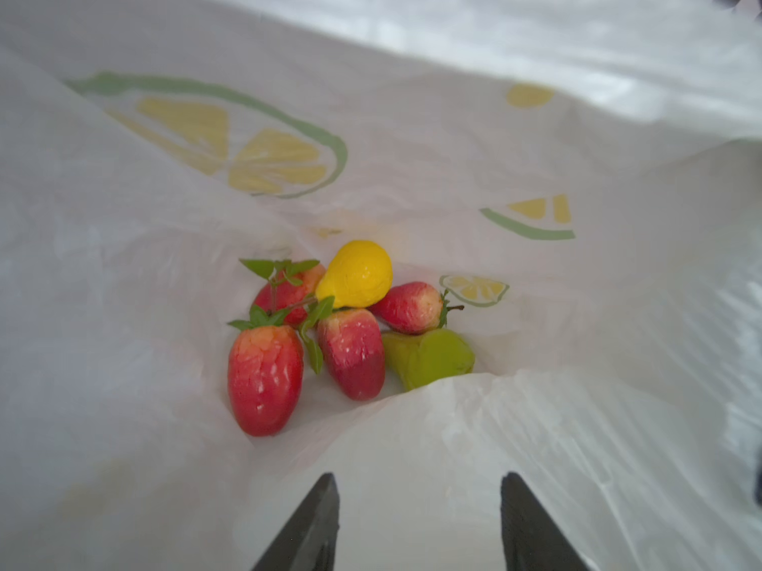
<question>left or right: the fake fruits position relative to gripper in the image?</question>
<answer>Left</answer>
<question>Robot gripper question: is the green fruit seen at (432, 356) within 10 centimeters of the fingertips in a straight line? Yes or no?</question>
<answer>No</answer>
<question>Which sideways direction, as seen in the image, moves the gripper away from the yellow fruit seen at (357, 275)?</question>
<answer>Right</answer>
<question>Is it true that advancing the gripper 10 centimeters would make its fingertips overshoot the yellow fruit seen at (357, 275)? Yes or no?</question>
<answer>No</answer>
